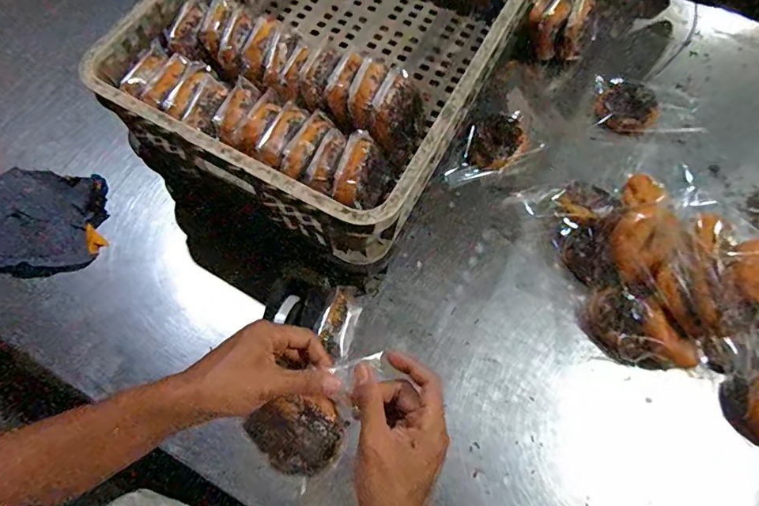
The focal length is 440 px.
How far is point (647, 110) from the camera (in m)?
0.777
